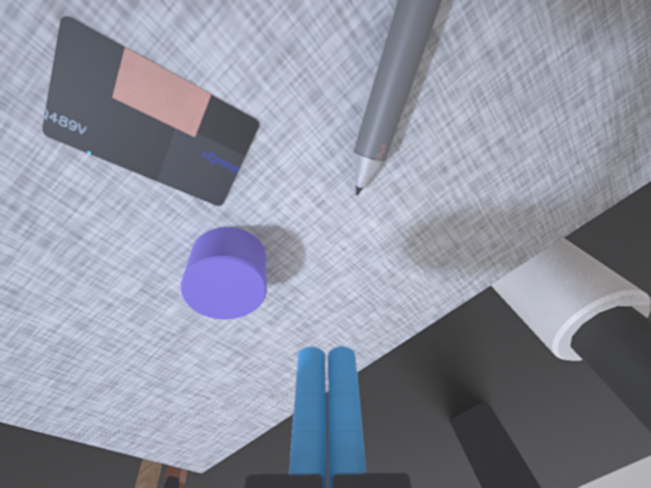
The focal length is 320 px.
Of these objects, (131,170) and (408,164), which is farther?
(408,164)

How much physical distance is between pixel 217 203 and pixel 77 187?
0.225 ft

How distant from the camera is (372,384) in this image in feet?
5.094

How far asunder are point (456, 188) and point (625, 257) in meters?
1.651

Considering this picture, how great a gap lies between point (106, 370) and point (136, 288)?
0.286 feet

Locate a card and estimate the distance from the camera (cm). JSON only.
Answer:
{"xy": [142, 116], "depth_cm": 15.1}

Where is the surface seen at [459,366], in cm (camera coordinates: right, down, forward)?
(67.0, 61.4, 159.2)

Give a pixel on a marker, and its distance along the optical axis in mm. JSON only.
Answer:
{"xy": [393, 83], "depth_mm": 145}

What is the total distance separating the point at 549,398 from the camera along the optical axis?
6.406ft

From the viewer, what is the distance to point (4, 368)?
221 mm

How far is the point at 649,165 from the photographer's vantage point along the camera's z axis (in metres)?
0.218

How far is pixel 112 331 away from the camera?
0.219 m

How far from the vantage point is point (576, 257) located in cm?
30.2

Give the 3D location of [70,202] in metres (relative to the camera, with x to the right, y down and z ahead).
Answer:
(-0.134, -0.022, 0.168)

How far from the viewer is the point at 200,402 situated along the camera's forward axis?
0.278 meters

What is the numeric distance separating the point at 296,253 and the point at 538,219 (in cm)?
17.5

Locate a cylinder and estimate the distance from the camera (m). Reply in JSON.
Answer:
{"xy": [225, 273], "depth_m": 0.169}

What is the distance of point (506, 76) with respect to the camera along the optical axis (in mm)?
170

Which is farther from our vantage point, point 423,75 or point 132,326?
point 132,326
